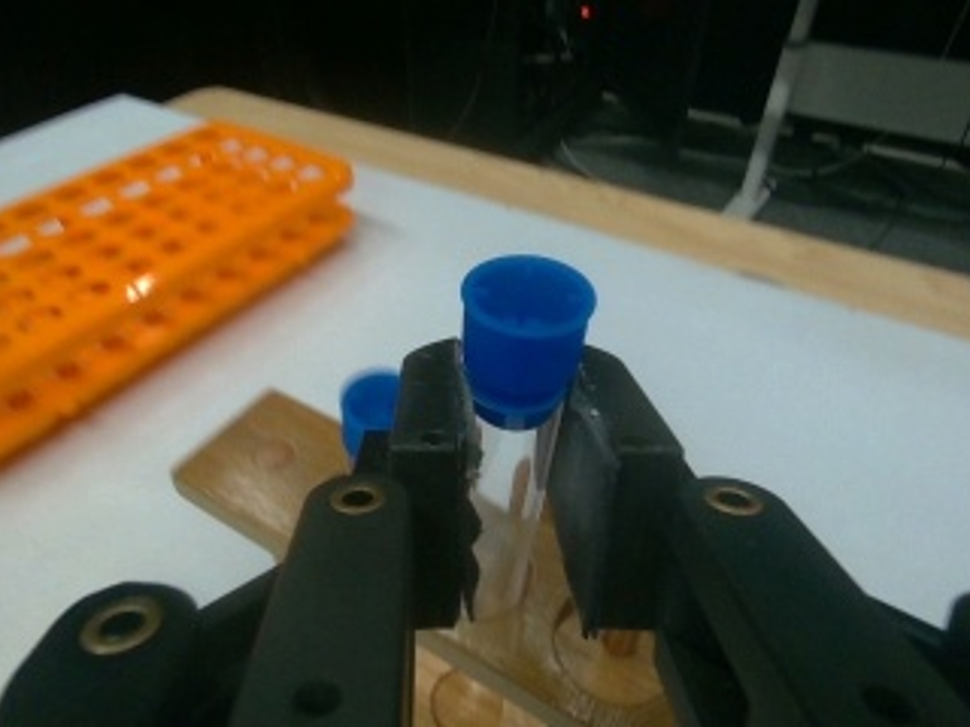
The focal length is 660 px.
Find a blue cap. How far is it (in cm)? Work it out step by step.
Location: (525, 295)
Edges: (528, 255), (528, 425)
Size in pixels = 425 - 255 = 170 px
Physical size: about 1.9 cm
Depth = focal length * physical size / size in pixels = 660 * 1.9 / 170 = 7.4 cm
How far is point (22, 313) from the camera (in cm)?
27.1
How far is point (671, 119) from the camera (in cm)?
158.7
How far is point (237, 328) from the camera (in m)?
0.333
